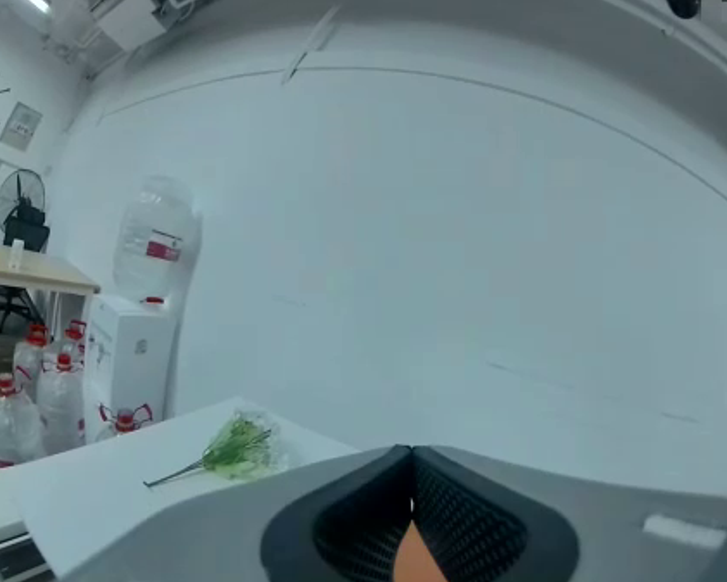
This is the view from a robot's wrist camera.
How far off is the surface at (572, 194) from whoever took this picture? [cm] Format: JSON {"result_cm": 72.4}
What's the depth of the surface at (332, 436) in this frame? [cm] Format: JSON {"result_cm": 82.5}
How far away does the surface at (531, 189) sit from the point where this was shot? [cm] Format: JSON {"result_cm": 76.9}
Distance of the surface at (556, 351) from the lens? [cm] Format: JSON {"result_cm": 66.9}
